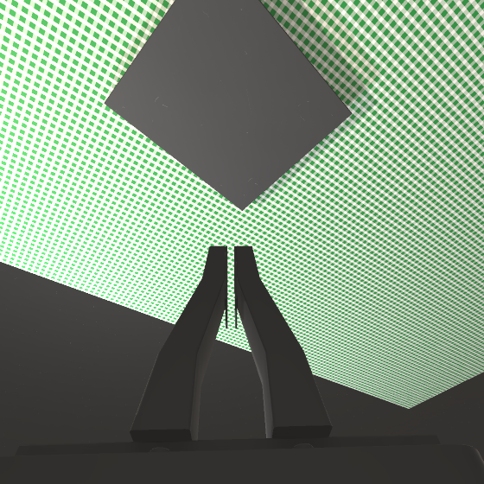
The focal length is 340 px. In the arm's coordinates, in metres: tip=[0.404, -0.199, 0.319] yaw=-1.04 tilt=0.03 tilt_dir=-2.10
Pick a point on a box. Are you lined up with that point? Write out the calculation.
Box: at (227, 96)
Spot straight below the gripper: (225, 98)
Offset right in the image ≈ 0.002 m
Offset up in the image ≈ 0.002 m
Image right, in the arm's axes = (cos(yaw), sin(yaw)) = (cos(-1.04), sin(-1.04)) = (0.506, -0.862)
Image up, in the arm's axes = (-sin(yaw), cos(yaw)) = (0.862, 0.506)
Move = offset right × image right + offset up × image up = 0.002 × (0.506, -0.862) + 0.002 × (0.862, 0.506) = (0.003, -0.001) m
Target = tip + move = (0.404, -0.199) + (0.003, -0.001) = (0.407, -0.200) m
Length of the move = √(0.003² + (-0.001)²) = 0.003 m
Lined up (within 0.02 m)? 0.003 < 0.02, so yes
